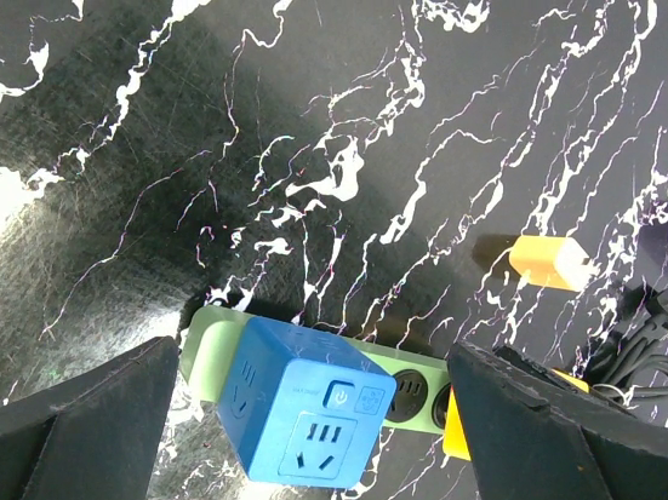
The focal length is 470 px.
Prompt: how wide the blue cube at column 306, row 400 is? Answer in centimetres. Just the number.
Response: 7.9

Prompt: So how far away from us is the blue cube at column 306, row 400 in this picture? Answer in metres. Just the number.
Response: 0.204

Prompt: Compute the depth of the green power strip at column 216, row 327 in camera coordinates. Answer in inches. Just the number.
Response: 9.5

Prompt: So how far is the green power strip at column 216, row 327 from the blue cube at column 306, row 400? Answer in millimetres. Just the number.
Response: 67

